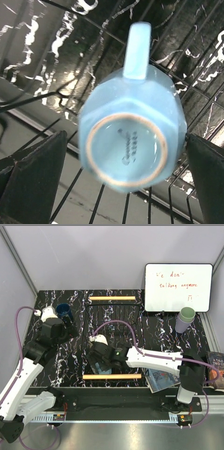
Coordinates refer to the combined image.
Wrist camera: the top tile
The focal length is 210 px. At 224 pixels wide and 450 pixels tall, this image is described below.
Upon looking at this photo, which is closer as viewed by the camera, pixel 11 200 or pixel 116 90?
pixel 11 200

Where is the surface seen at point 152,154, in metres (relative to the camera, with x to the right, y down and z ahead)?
(0.022, 0.024, 0.114)

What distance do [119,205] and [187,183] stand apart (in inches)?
3.97

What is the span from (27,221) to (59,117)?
0.188m

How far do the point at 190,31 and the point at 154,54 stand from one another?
44 millimetres

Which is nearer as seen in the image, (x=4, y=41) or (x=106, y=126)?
(x=106, y=126)

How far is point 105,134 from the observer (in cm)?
11.6

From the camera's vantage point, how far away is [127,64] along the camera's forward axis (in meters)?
0.133

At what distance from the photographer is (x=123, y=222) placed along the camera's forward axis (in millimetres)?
299

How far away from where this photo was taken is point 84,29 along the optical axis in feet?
0.768

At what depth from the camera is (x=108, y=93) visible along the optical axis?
0.394ft

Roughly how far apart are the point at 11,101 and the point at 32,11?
117mm

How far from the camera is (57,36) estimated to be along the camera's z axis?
24.2cm

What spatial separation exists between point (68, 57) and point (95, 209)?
21.1cm

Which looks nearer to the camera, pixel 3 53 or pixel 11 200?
pixel 11 200

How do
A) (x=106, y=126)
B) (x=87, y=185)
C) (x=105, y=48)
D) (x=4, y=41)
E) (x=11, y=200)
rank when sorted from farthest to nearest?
(x=87, y=185)
(x=4, y=41)
(x=105, y=48)
(x=106, y=126)
(x=11, y=200)

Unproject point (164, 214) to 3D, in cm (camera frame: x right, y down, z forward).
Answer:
(7.4, 14.5, 28.8)

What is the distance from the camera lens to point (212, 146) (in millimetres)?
110

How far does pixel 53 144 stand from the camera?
0.413ft

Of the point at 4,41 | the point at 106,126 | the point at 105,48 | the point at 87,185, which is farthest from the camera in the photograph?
the point at 87,185

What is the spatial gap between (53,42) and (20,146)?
15.2 cm

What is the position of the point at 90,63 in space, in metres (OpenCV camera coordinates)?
(-0.025, -0.056, 0.245)

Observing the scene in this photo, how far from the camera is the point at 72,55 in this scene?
0.246 metres
